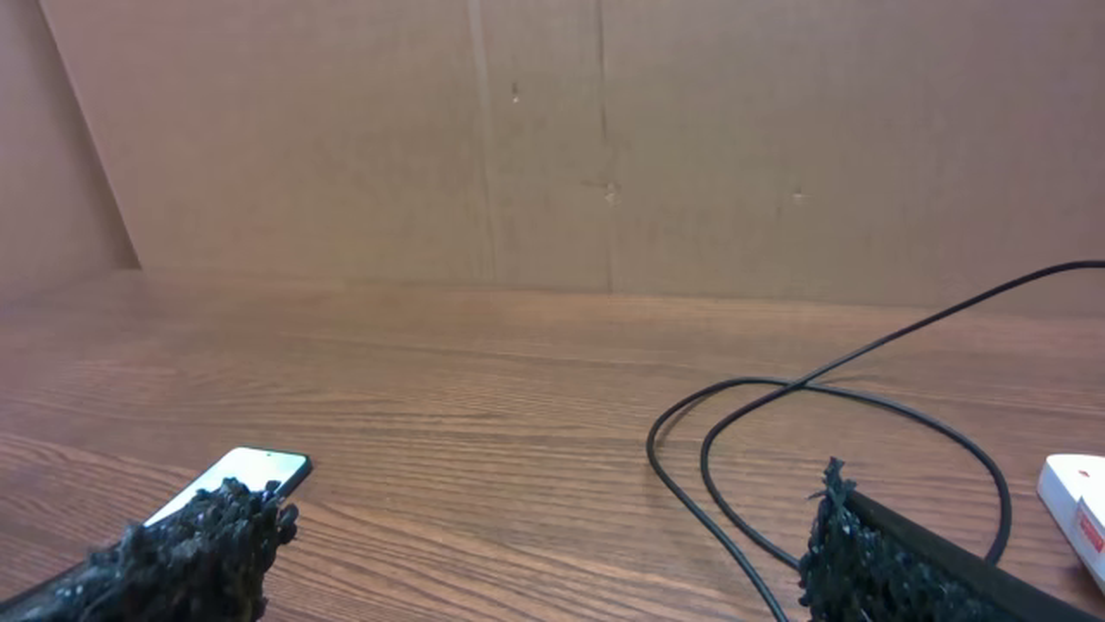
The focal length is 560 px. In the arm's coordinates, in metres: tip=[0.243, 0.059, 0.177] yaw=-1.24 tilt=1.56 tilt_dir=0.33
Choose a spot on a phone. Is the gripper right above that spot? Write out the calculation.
Phone: pixel (251, 465)
Spot straight below the gripper: below the picture
Error right in the picture ≈ -0.237 m
Error up in the picture ≈ 0.249 m
Picture right, in the arm's axes = (cos(yaw), sin(yaw)) = (cos(-1.24), sin(-1.24)) = (0.325, -0.946)
Picture up, in the arm's axes = (-sin(yaw), cos(yaw)) = (0.946, 0.325)
Move = error right · picture right + error up · picture up = -0.237 · (0.325, -0.946) + 0.249 · (0.946, 0.325) = (0.159, 0.305) m
Goal = tip + move = (0.243, 0.059) + (0.159, 0.305) = (0.402, 0.364) m
Length of the move = √(0.159² + 0.305²) = 0.344 m
Lined up (within 0.02 m)? 0.344 ≥ 0.02, so no
